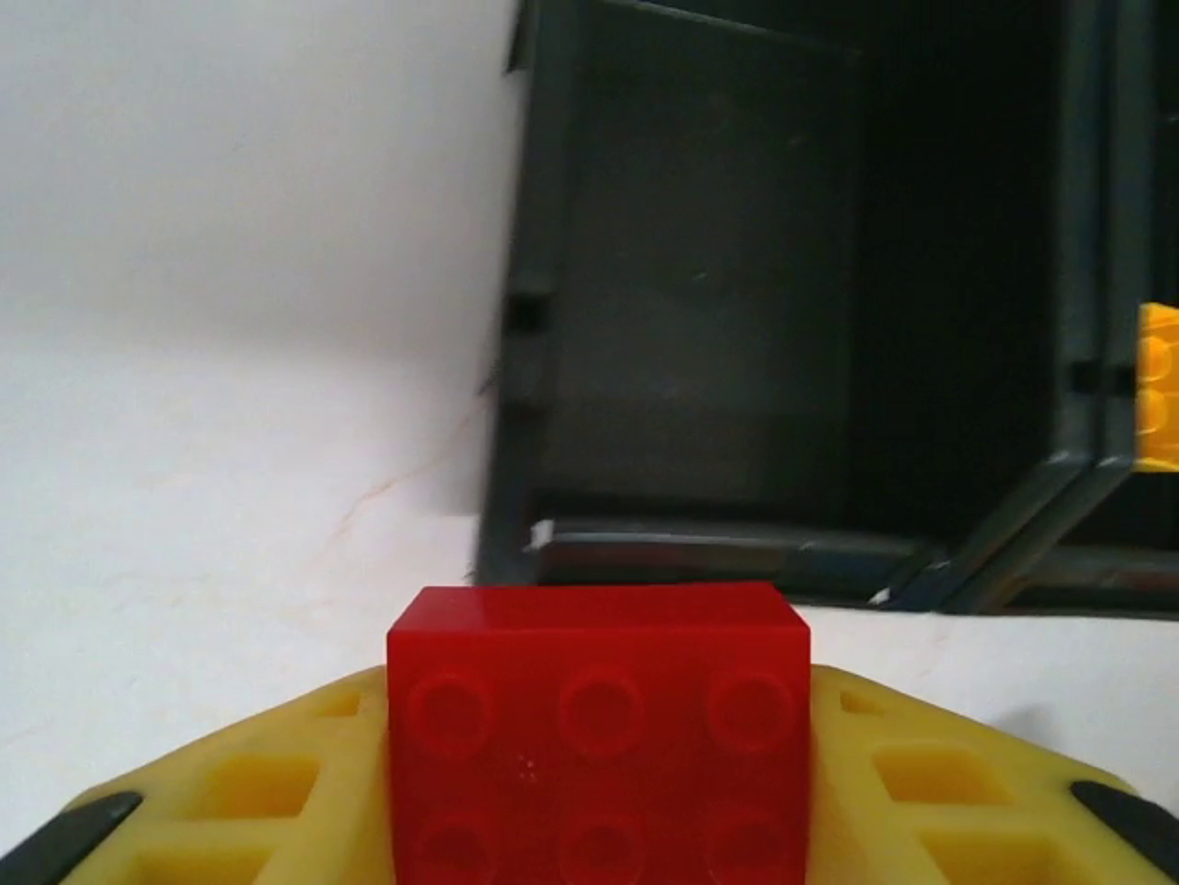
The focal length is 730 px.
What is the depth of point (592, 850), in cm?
7.8
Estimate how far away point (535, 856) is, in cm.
7.9
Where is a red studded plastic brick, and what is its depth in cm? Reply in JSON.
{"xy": [599, 729], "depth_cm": 7.7}
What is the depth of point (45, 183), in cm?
17.8
